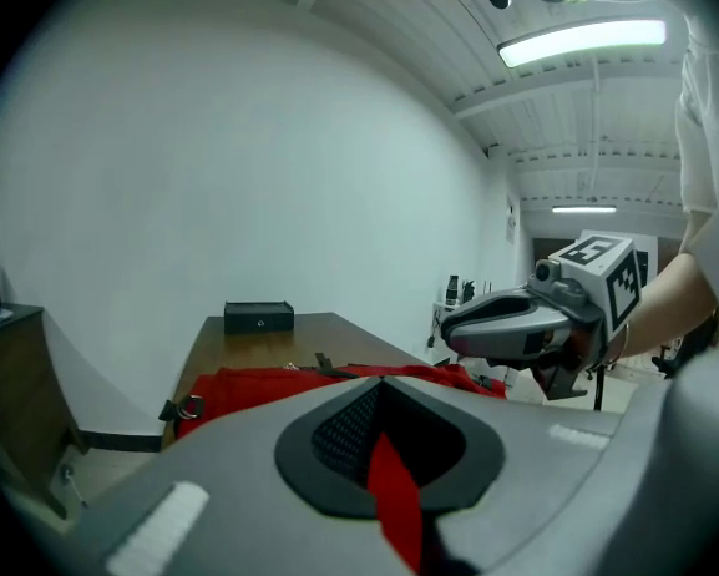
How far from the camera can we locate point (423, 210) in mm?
1276

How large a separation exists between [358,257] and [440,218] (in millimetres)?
867

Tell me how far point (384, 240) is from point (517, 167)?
291.3cm

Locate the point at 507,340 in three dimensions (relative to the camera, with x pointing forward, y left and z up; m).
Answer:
(0.114, -0.110, -0.040)

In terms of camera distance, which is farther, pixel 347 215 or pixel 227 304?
pixel 347 215

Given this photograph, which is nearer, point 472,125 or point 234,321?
point 234,321

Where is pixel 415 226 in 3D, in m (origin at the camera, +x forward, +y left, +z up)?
(1.248, -0.390, 0.436)

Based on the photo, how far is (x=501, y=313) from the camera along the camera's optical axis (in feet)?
0.552

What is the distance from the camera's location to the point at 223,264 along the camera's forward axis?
675 millimetres

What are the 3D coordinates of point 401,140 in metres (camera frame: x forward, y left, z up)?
(1.071, -0.275, 1.012)

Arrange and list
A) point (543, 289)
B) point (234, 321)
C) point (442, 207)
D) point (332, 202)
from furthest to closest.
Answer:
point (442, 207) → point (332, 202) → point (234, 321) → point (543, 289)

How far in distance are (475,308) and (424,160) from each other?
1493mm

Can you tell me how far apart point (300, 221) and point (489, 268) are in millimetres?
2161

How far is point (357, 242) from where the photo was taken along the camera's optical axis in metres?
1.008

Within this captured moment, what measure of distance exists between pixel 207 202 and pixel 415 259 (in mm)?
1227

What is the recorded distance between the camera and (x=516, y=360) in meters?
0.125

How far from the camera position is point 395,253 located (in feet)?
3.871

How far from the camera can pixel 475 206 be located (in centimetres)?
175.6

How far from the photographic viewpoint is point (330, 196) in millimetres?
880

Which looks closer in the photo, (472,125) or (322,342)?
(322,342)

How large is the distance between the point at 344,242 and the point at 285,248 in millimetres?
302

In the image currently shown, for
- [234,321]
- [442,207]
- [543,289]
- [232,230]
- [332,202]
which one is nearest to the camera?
[543,289]

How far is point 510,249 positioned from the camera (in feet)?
6.751
